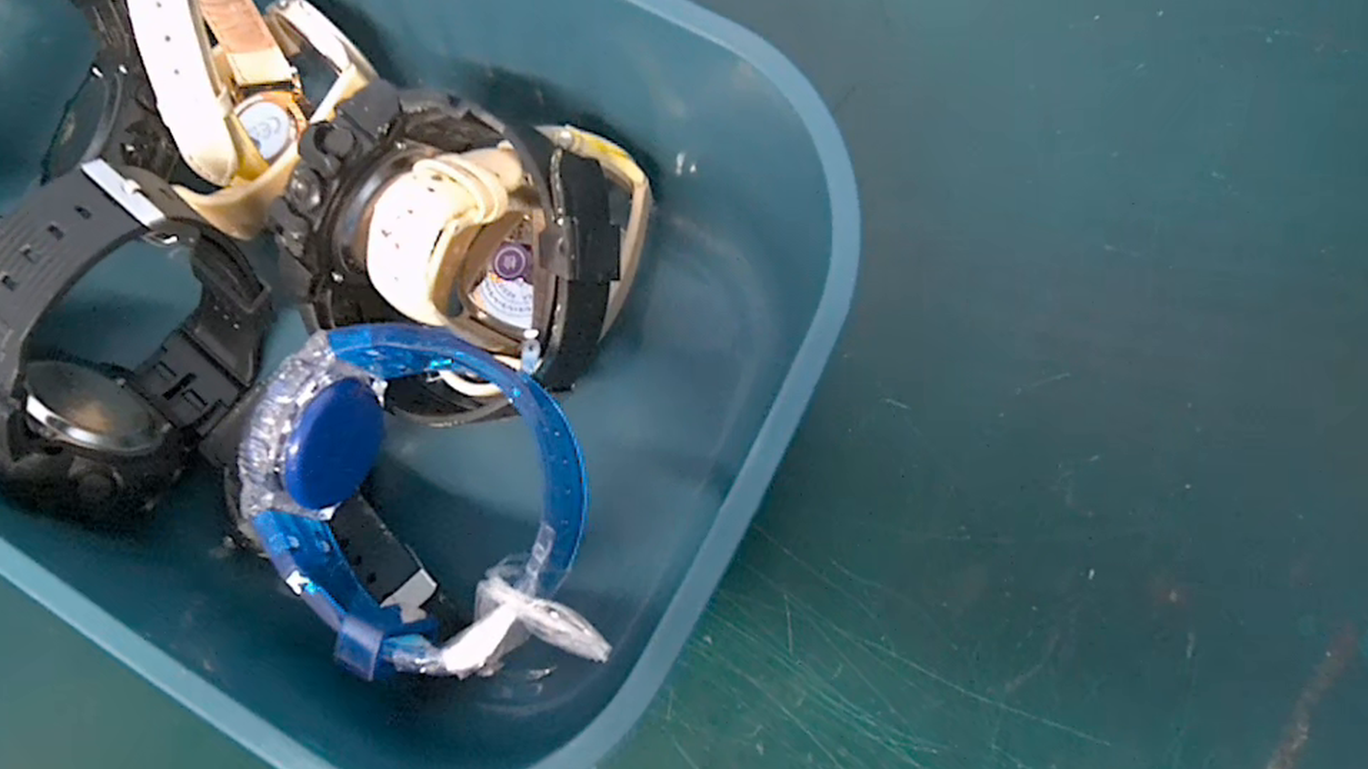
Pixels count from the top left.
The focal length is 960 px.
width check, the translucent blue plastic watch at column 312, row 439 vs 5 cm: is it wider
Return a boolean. True
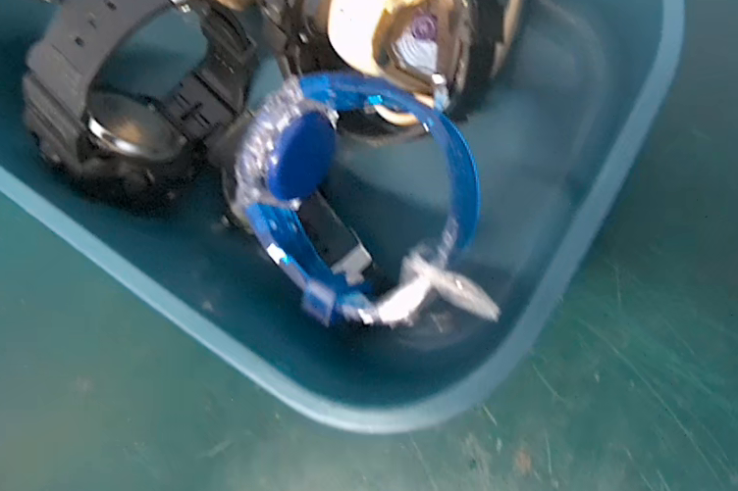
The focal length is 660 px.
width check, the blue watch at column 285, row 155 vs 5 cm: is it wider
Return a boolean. True
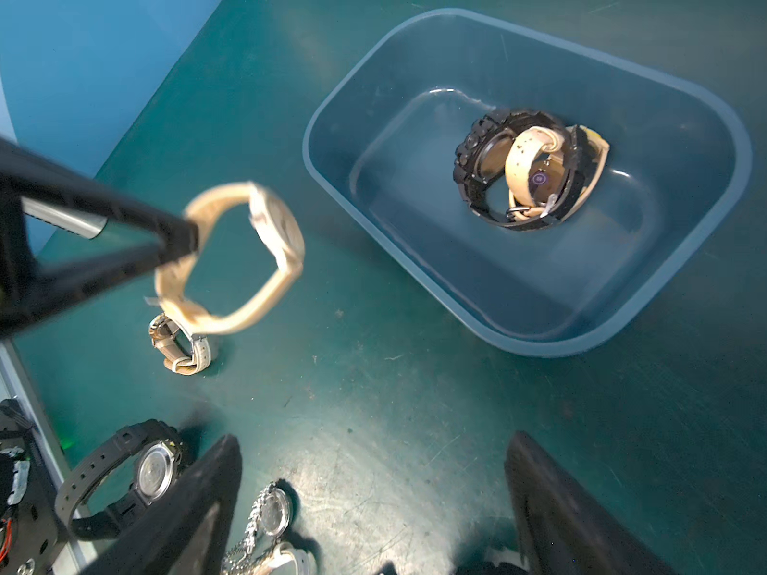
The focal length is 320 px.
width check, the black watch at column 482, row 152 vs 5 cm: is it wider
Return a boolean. True
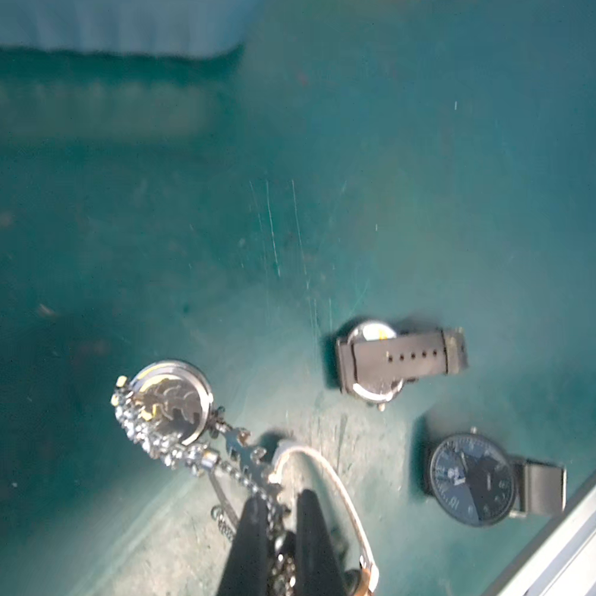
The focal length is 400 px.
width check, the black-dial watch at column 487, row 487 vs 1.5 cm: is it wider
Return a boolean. True
